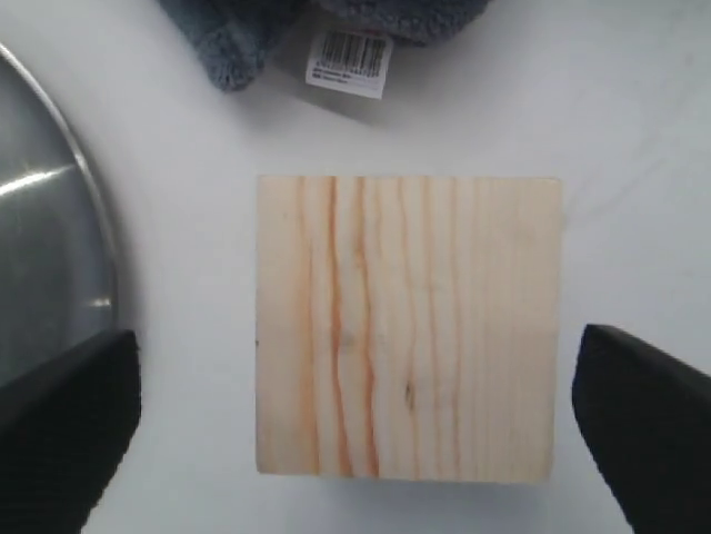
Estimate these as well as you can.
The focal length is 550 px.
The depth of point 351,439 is 14.1 cm.
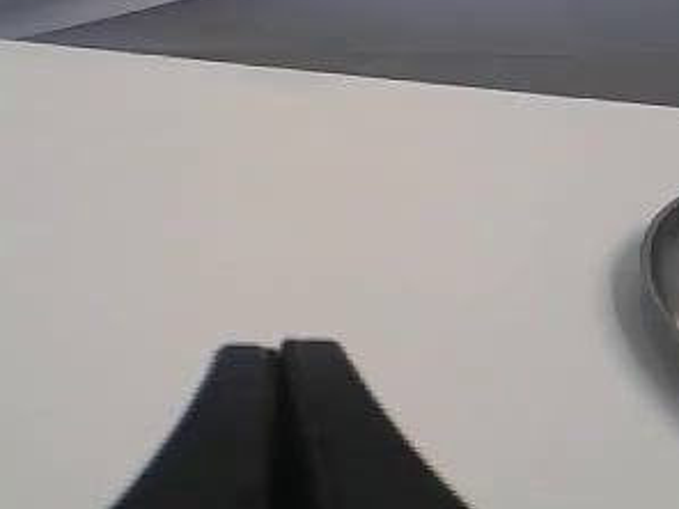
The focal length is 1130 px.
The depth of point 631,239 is 55.1 cm.
